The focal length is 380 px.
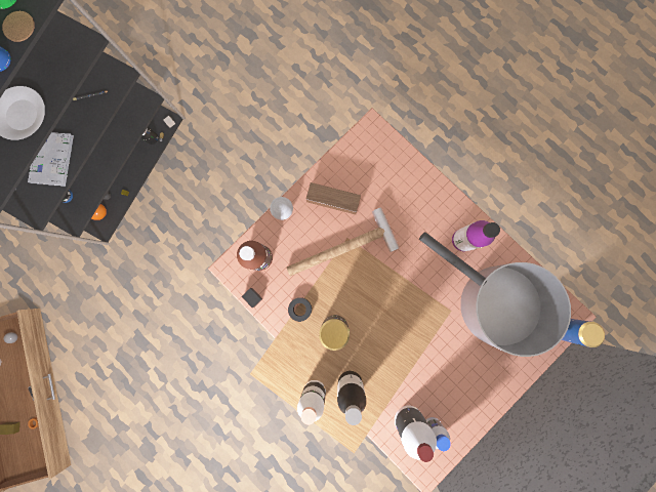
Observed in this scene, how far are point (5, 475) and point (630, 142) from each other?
11.236 feet

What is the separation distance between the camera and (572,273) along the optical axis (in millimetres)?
1820

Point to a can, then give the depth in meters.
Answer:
(334, 332), 0.810 meters

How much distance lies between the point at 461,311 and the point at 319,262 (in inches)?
14.38

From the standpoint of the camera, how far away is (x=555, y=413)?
97.2 cm

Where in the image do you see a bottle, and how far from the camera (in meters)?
[440, 434], 0.822 meters

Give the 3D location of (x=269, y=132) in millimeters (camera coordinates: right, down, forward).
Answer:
(-301, -579, 1938)

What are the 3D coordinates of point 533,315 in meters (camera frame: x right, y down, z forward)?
(0.496, 0.167, 0.915)

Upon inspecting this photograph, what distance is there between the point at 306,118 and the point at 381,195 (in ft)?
3.731

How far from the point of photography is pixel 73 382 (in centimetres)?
184.5

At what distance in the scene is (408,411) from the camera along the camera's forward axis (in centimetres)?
86.7

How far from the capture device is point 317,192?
3.051 feet

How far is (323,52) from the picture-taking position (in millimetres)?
1972

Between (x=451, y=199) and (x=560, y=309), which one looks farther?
(x=451, y=199)

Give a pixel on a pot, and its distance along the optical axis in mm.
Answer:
(511, 304), 919 mm

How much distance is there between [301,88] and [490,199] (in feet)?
3.628

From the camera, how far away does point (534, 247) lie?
1838mm

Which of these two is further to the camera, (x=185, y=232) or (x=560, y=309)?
(x=185, y=232)

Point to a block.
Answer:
(333, 198)

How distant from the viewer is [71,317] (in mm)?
1877

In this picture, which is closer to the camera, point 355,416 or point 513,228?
point 355,416
